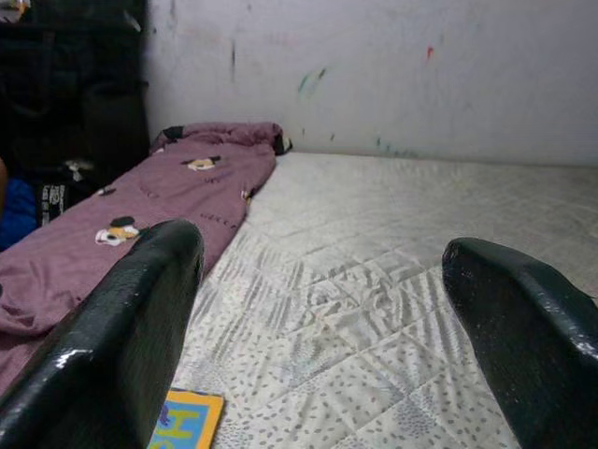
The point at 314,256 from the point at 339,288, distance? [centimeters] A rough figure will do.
The distance is about 12 cm.
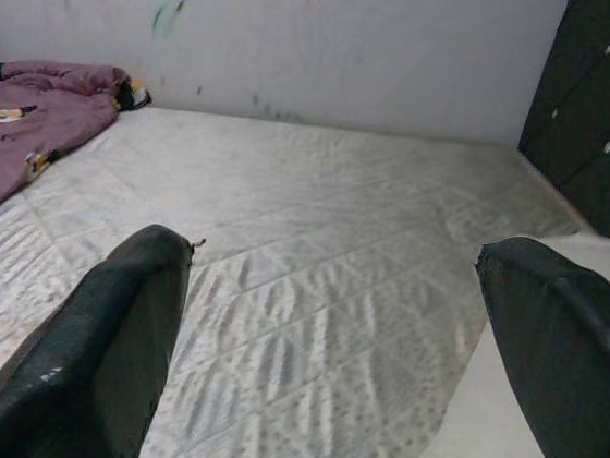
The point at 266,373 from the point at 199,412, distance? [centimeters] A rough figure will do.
The distance is about 9 cm.
